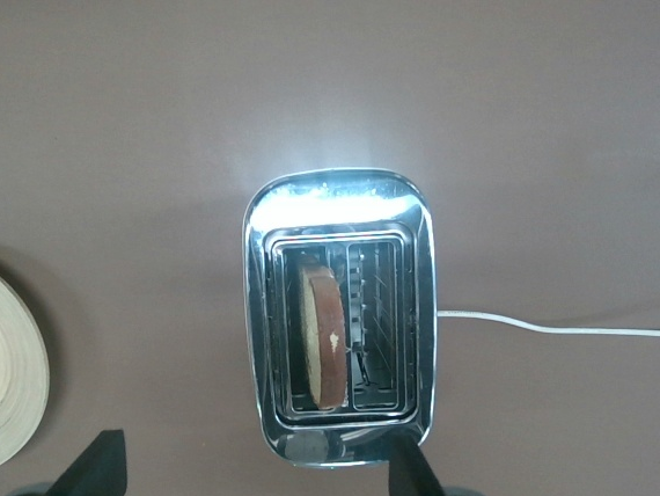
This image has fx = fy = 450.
<question>how much distance between gripper fingers and the bread at column 323, row 336
1) 0.152 meters
2) 0.276 meters</question>
<answer>1)</answer>
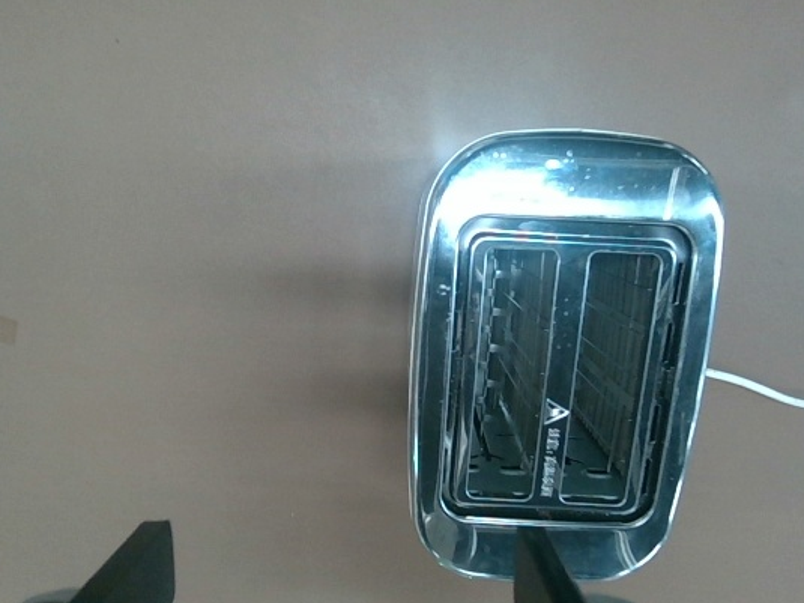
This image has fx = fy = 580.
<question>how much distance between gripper fingers and the toaster at column 567, row 372
1) 0.365 meters
2) 0.181 meters</question>
<answer>2)</answer>
